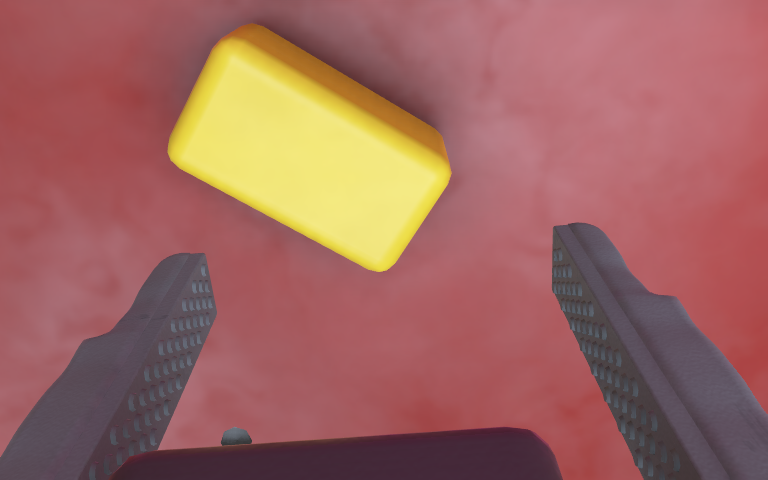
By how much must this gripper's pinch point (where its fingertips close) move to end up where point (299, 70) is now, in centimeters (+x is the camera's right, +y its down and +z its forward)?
(-2.7, -6.2, 6.1)

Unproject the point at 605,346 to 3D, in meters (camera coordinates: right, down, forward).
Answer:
(0.040, 0.019, 0.126)

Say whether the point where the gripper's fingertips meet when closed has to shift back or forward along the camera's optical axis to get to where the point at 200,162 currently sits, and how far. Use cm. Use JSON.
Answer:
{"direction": "forward", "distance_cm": 6.6}

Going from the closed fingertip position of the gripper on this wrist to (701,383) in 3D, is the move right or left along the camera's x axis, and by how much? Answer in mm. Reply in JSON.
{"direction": "right", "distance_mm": 47}

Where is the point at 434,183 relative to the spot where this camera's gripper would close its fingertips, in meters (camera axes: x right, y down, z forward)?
(0.018, -0.026, 0.069)

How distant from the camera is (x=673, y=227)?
297 mm

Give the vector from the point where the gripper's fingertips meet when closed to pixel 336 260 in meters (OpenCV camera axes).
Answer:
(-0.020, 0.002, 0.135)

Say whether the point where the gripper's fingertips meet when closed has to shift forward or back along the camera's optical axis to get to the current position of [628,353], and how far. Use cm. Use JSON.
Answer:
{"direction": "back", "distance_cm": 5.5}

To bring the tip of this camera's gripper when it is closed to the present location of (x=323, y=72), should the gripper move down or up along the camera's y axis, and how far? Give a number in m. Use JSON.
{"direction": "up", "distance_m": 0.066}

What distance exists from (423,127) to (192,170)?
0.278ft

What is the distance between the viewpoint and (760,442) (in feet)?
0.298

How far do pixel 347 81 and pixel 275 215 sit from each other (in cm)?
5.6

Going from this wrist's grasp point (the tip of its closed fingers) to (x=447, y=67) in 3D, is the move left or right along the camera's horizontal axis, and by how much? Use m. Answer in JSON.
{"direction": "right", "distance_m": 0.025}

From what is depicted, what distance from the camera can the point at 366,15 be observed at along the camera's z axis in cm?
26.3

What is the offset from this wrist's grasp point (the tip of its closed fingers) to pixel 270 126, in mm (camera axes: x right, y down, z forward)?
(-36, -44, 61)

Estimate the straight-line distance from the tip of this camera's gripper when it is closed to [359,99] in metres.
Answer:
0.093

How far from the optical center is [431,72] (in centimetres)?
27.1

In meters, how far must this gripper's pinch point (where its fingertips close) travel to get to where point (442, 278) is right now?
0.141

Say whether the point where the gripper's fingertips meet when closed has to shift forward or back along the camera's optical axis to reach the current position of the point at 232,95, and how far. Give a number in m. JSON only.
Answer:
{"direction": "forward", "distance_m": 0.057}

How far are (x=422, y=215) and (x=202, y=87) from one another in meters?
0.084
